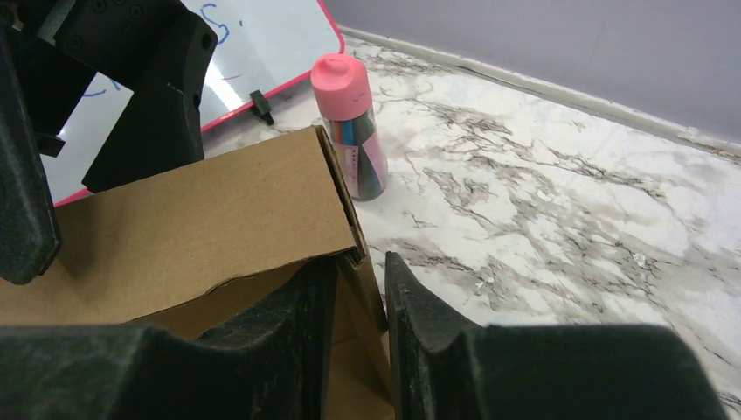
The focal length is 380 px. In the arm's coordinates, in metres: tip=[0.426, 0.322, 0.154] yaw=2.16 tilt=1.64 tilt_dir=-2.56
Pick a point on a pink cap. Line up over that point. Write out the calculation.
Pink cap: at (342, 88)
Going straight down, the gripper lands at: (359, 260)
Error right in the picture ≈ -0.019 m
Error up in the picture ≈ 0.159 m
Picture right, in the arm's axes = (cos(yaw), sin(yaw)) = (cos(2.16), sin(2.16)) = (-0.556, 0.831)
Picture up, in the arm's axes = (-sin(yaw), cos(yaw)) = (-0.831, -0.556)
Move = error right · picture right + error up · picture up = -0.019 · (-0.556, 0.831) + 0.159 · (-0.831, -0.556) = (-0.122, -0.104) m
Target = tip + move = (0.426, 0.322) + (-0.122, -0.104) = (0.304, 0.218) m
Distance to move = √((-0.122)² + (-0.104)²) = 0.160 m
Lined up to begin with (within 0.02 m)? 0.160 ≥ 0.02, so no
